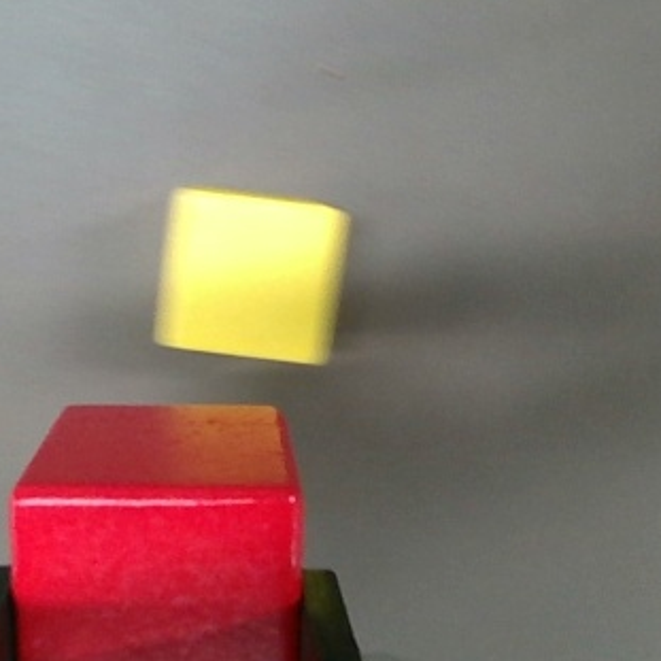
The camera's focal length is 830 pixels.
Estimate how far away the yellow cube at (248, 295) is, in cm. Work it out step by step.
Physical size ≈ 5.1 cm
Edges: (241, 356), (261, 196)
Size in pixels = sqrt((261 - 241)^2 + (356 - 196)^2) = 161 px
Distance from the camera = focal length * physical size / size in pixels = 830 * 5.1 / 161 = 26.3 cm
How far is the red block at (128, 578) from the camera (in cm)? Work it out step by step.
Physical size ≈ 5.0 cm
Edges: (13, 578), (300, 578)
Size in pixels = 300 - 13 = 287 px
Distance from the camera = focal length * physical size / size in pixels = 830 * 5.0 / 287 = 14.5 cm
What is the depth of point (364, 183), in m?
0.297
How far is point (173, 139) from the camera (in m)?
0.293
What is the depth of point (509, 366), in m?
0.309
